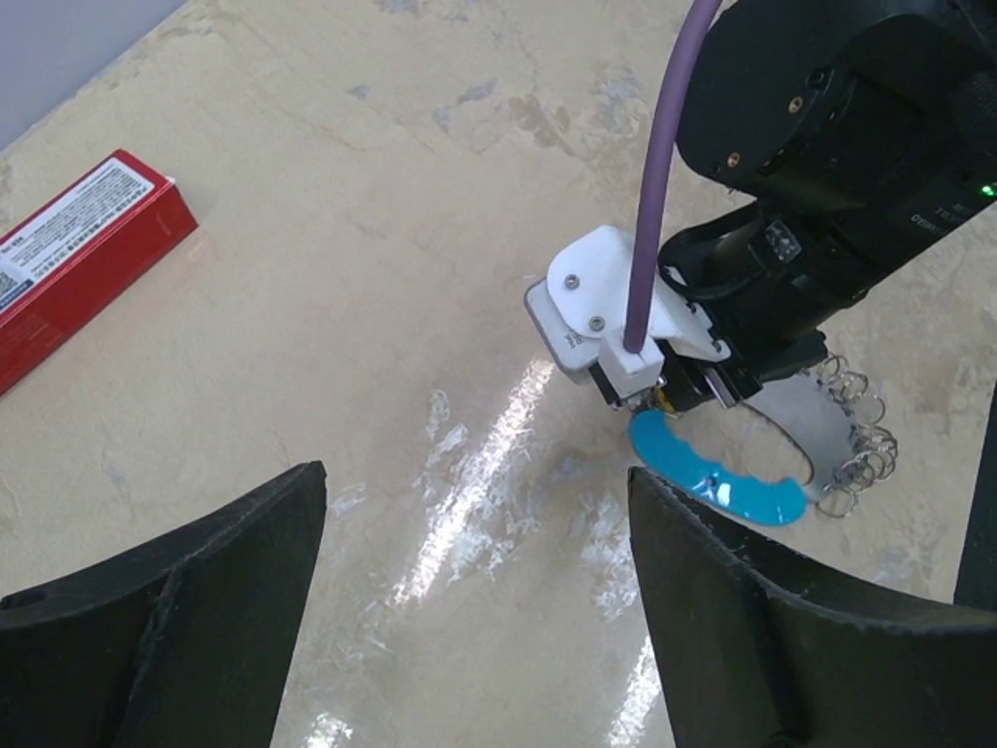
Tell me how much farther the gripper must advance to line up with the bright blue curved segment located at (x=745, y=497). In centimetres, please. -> About 11.2 centimetres
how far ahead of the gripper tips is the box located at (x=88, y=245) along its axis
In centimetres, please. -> About 22.1 centimetres
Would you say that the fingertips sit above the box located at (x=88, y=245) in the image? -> No
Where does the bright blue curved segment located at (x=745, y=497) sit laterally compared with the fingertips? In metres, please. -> Right: 0.154 metres
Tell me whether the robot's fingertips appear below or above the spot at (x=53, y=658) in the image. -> Above
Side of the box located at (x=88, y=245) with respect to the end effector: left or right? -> Left
